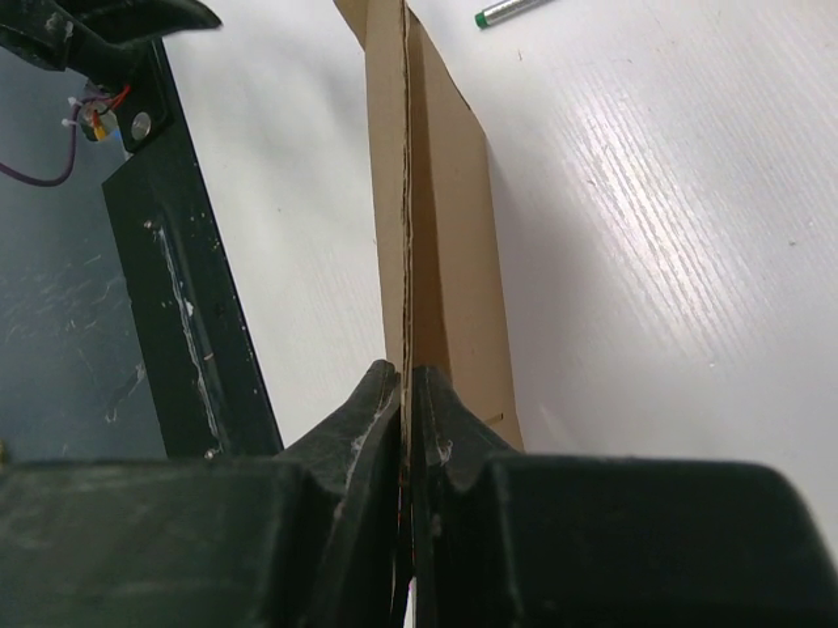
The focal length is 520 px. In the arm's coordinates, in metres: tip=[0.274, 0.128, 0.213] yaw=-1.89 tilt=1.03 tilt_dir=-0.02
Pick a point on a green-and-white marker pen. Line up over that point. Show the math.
Green-and-white marker pen: pixel (492, 18)
Where the gripper would land: (551, 365)
Offset right in the picture: about -0.034 m
Offset up in the picture: about 0.246 m
Picture right, in the arm's axes = (cos(yaw), sin(yaw)) = (cos(-1.89), sin(-1.89)) = (-0.314, -0.949)
Picture up, in the arm's axes = (-sin(yaw), cos(yaw)) = (0.949, -0.314)
Move = offset right * picture right + offset up * picture up = -0.034 * (-0.314, -0.949) + 0.246 * (0.949, -0.314) = (0.244, -0.045) m
New position = tip + move = (0.274, 0.128) + (0.244, -0.045) = (0.518, 0.083) m
Distance to move = sqrt(0.244^2 + (-0.045)^2) = 0.248 m
Lined up already (within 0.02 m)? 0.248 >= 0.02, so no
